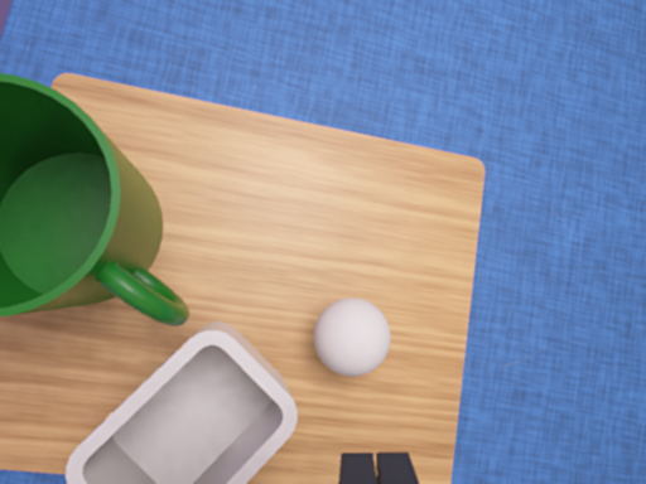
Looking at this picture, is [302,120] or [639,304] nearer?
[302,120]

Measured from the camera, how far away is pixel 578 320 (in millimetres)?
312

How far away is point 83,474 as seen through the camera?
8.00 inches

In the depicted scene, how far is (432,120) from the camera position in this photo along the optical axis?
306 millimetres

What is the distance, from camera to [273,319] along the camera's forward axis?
0.902 ft

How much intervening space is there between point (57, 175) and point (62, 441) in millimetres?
144

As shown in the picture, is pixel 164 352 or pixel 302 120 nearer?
pixel 164 352

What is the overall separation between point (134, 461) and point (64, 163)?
16.8cm

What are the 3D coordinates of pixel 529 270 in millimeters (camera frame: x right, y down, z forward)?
(137, 19, 309)

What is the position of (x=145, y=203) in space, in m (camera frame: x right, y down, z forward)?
(-0.084, -0.018, 0.220)

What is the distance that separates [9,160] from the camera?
23.5 cm

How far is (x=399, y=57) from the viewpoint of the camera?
30.6 centimetres

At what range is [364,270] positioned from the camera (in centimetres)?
28.7

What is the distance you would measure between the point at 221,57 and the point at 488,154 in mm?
183

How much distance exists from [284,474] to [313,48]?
0.259 m

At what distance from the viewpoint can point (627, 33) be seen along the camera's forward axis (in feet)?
1.114

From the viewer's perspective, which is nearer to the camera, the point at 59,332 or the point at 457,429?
the point at 59,332
